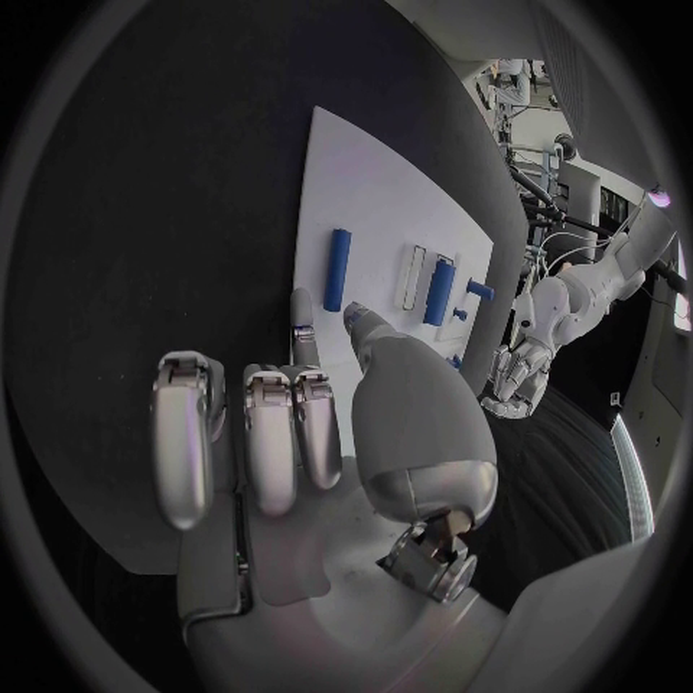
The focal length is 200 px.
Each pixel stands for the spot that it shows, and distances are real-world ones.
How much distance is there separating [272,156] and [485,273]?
397 millimetres

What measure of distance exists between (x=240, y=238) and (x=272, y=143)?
2.19 inches

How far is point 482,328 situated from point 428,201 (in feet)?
1.17

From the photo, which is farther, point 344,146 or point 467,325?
point 467,325

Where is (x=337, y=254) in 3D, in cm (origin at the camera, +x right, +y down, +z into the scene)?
(-0.3, -5.3, 13.5)

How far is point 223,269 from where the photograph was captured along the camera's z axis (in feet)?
0.36

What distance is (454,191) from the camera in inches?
7.81

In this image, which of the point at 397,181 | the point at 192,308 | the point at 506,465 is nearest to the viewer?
the point at 192,308

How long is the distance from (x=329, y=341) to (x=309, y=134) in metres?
0.13

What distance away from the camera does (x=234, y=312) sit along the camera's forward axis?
4.93 inches

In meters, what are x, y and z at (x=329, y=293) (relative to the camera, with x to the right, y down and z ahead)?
(-0.009, -0.032, 0.145)

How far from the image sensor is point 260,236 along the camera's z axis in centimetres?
11.7

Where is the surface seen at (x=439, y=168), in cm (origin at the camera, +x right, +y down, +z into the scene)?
(11.5, -16.7, 17.4)

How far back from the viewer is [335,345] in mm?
178

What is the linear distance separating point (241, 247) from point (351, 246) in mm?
87

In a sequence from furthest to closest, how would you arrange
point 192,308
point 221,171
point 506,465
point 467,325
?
point 506,465, point 467,325, point 192,308, point 221,171

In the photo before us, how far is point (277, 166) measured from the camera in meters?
0.10

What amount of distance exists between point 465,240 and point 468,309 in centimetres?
10.9

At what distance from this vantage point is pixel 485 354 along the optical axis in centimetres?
50.0

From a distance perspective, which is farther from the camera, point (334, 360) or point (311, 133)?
point (334, 360)

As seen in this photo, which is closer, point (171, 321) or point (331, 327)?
point (171, 321)

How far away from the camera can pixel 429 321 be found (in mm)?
209

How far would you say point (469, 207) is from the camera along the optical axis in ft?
0.75
